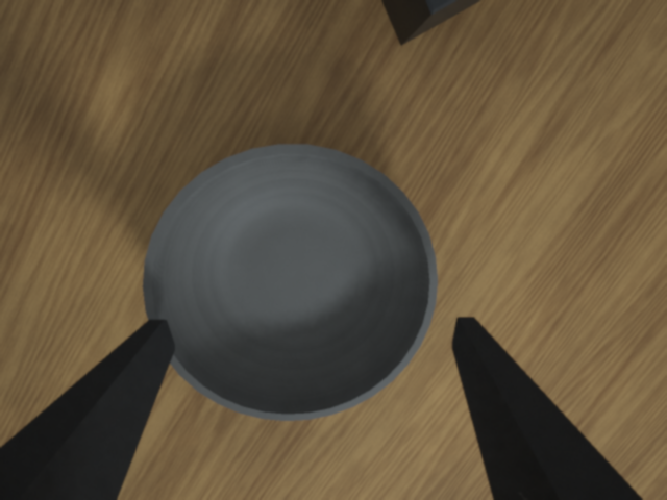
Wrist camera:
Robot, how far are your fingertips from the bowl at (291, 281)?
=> Roughly 3.7 cm.
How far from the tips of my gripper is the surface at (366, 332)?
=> approx 4.2 cm
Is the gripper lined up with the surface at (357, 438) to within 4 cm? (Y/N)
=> N.
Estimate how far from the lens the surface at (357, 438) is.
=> 18.2 cm from the camera.
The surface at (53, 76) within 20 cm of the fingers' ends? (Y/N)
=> Y.
